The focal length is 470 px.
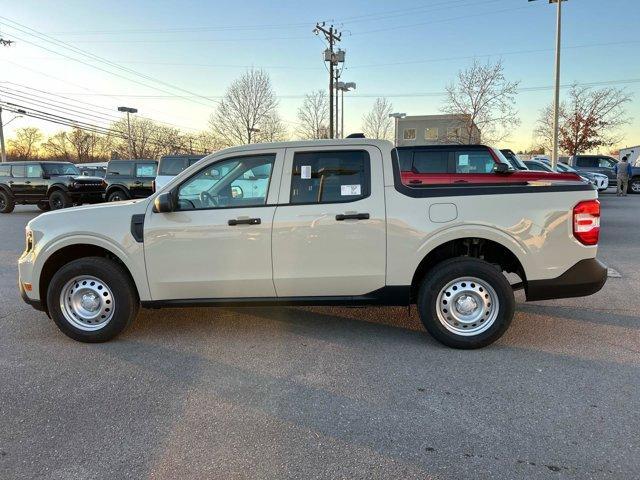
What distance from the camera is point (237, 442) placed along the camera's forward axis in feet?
9.34

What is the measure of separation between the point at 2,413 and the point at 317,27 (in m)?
35.1

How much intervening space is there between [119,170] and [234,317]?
14.7 metres

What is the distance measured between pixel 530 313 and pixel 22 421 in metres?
4.78

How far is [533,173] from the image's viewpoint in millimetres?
10297

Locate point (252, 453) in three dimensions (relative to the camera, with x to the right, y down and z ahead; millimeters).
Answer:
(-390, 1233, 2736)

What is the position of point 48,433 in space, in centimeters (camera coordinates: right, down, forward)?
(-171, 122, 299)

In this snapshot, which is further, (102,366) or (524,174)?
(524,174)

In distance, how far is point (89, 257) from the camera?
446 cm

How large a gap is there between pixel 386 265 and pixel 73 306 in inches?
116

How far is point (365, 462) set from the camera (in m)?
2.63

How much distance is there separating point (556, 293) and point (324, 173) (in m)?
2.30

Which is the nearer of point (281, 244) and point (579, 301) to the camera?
point (281, 244)

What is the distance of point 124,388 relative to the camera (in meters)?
3.58

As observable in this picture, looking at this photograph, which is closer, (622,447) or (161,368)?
(622,447)

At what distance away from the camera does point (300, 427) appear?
301 centimetres

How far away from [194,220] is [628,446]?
11.6 ft

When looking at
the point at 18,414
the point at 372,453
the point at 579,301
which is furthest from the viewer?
the point at 579,301

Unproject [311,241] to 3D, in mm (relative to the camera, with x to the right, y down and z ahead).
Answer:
(-75, 13, 4156)

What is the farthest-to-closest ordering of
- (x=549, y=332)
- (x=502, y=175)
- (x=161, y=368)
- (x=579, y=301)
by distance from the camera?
(x=502, y=175), (x=579, y=301), (x=549, y=332), (x=161, y=368)

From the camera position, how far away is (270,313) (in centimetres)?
534

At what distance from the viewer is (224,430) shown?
2982mm

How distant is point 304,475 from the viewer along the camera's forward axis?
2.53 meters
